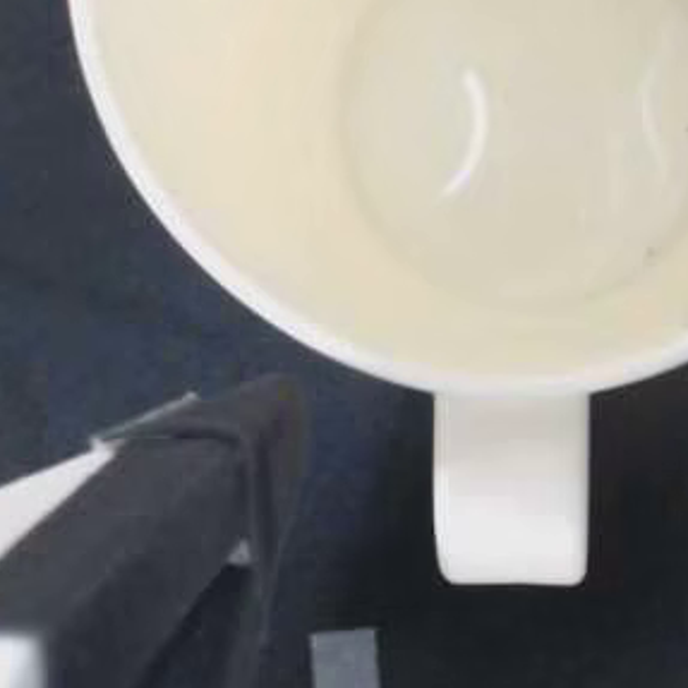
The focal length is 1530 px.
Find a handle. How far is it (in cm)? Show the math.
Pixel: (511, 459)
Endpoints: (435, 490), (588, 490)
Size in the image = 588 - 435 = 153 px
Physical size ≈ 1.6 cm
Depth = focal length × physical size / size in the image = 1530 × 1.6 / 153 = 16.0 cm
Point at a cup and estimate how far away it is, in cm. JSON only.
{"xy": [511, 111], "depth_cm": 21.9}
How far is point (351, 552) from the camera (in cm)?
22.4
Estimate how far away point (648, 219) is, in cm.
21.8
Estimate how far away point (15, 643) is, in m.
0.069
